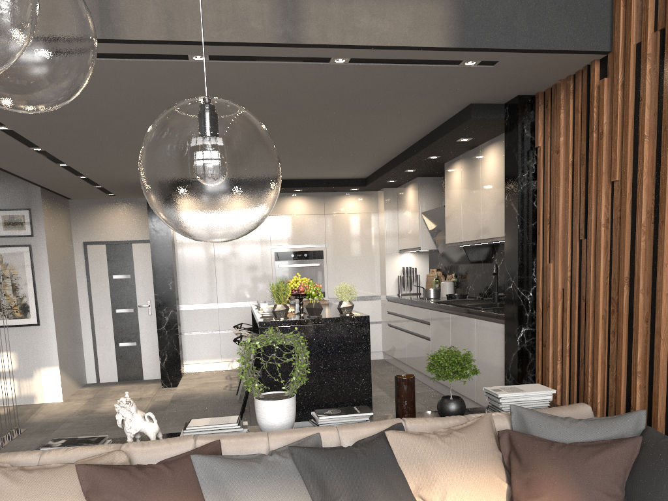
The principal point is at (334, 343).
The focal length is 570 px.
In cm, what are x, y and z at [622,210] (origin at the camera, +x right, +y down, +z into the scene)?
(154, -71, 305)

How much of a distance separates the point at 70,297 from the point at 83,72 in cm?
766

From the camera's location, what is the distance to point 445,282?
22.0 ft

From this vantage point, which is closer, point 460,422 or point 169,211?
point 169,211

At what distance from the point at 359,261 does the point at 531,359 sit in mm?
4043

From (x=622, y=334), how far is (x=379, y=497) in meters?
1.73

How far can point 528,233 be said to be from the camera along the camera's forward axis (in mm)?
3958

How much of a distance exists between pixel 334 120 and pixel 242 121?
3648mm

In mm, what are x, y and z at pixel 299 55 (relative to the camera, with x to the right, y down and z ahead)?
(-177, -1490, 2951)

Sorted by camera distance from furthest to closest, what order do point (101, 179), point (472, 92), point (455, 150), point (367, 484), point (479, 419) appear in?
point (101, 179)
point (455, 150)
point (472, 92)
point (479, 419)
point (367, 484)

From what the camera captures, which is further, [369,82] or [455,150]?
[455,150]

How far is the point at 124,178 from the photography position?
649cm

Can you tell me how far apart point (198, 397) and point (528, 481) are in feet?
14.1

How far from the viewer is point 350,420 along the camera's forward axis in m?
2.96

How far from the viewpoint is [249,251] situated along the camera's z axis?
296 inches

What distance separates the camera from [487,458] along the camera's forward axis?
8.14 feet

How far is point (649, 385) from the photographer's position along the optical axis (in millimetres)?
2965

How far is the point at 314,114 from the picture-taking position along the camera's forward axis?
4106 mm

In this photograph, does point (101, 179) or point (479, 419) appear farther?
point (101, 179)

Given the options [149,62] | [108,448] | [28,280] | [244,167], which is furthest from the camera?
[28,280]

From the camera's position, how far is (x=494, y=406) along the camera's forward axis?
10.5 feet

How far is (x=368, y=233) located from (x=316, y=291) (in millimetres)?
2992

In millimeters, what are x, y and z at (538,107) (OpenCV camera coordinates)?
(1355, -1565, 3783)
